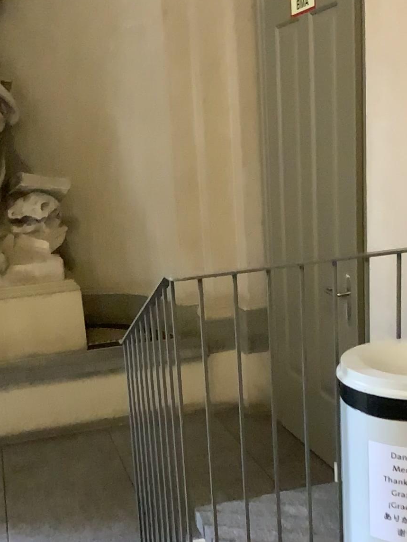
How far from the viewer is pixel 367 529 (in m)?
2.16

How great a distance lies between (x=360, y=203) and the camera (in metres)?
3.43

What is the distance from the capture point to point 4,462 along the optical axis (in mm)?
4534

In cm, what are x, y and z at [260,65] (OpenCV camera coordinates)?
(34, -121, 458)

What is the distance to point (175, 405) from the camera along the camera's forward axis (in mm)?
2390

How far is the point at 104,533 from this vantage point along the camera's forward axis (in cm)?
360

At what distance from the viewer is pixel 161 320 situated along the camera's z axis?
2501 mm

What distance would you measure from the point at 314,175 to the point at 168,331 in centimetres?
190

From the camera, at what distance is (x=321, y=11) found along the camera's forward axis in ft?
12.4

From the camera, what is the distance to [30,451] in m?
4.67

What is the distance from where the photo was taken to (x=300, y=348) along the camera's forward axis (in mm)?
4407

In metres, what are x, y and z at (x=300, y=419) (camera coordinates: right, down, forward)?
(0.57, 0.88, 4.47)

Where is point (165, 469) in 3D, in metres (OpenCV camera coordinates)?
(-0.13, 0.66, 2.49)
